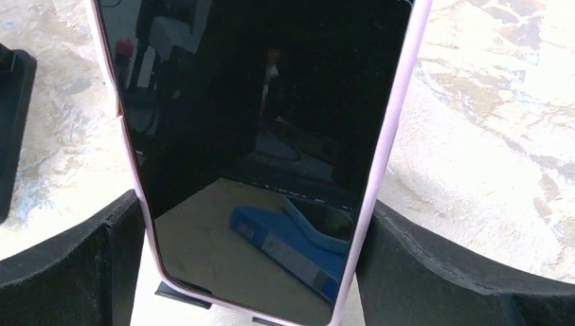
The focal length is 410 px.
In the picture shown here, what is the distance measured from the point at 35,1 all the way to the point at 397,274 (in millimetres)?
300

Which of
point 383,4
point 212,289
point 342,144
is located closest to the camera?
point 383,4

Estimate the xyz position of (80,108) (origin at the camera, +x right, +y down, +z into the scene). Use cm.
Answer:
(-13.2, -3.4, 24.9)

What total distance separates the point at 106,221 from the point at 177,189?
2.3 cm

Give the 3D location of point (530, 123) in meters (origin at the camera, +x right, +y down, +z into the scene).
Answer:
(0.138, -0.023, 0.245)

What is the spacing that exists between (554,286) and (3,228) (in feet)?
0.870

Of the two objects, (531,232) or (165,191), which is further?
(531,232)

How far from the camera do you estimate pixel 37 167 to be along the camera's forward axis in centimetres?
23.9

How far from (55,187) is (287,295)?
174 mm

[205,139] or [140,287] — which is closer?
[205,139]

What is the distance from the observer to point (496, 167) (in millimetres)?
238

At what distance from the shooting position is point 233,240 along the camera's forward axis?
12.7cm

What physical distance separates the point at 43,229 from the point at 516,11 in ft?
1.039

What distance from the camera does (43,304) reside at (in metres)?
0.069

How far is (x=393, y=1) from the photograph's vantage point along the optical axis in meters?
0.076

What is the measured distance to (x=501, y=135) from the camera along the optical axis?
243 mm

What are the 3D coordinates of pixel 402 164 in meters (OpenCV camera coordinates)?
(0.064, 0.001, 0.239)

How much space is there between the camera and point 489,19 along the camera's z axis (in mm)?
264

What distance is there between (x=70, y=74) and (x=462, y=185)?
0.249m

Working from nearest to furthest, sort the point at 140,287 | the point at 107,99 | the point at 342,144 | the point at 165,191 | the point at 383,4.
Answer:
the point at 383,4 < the point at 342,144 < the point at 165,191 < the point at 140,287 < the point at 107,99

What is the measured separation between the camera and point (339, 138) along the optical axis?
9.8 centimetres

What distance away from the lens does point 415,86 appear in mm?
252
